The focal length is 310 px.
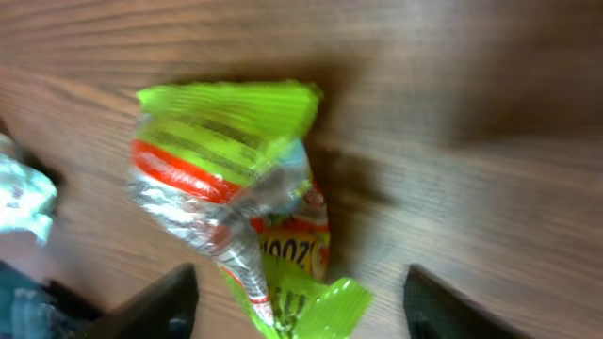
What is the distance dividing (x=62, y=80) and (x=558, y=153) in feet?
0.865

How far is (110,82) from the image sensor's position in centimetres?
17.7

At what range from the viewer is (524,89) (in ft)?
0.296

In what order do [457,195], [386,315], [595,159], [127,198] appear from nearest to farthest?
[595,159] < [457,195] < [386,315] < [127,198]

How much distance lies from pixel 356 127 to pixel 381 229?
0.051 metres

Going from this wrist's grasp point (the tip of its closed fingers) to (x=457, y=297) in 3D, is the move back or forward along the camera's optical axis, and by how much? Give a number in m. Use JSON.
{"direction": "back", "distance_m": 0.025}

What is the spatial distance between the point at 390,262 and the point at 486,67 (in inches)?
3.77

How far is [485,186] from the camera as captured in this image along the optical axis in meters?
0.110

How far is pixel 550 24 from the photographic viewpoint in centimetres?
8.1

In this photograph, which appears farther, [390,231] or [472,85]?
[390,231]

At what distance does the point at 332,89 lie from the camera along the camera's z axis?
11.8 centimetres

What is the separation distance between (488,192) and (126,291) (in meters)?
0.394

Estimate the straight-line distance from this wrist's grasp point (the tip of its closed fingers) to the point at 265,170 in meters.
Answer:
0.035

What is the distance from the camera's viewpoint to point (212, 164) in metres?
0.094

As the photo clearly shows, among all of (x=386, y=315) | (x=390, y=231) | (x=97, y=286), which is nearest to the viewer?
(x=390, y=231)

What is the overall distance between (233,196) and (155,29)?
10.0 centimetres

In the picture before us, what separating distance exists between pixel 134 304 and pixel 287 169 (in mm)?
56

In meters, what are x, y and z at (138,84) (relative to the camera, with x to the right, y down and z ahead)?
(-0.088, -0.046, 0.167)

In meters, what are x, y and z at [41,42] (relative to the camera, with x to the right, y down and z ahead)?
(-0.160, -0.078, 0.189)

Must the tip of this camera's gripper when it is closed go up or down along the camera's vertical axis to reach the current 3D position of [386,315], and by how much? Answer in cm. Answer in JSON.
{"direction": "down", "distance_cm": 4.7}

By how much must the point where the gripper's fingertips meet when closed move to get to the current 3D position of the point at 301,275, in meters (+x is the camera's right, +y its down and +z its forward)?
(0.001, 0.006, 0.022)

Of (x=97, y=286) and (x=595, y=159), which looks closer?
(x=595, y=159)

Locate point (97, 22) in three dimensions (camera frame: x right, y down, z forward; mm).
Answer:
(-105, -76, 157)

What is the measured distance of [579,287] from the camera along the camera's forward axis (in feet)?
0.368

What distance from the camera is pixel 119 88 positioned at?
17.6 centimetres

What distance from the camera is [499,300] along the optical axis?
0.429 ft
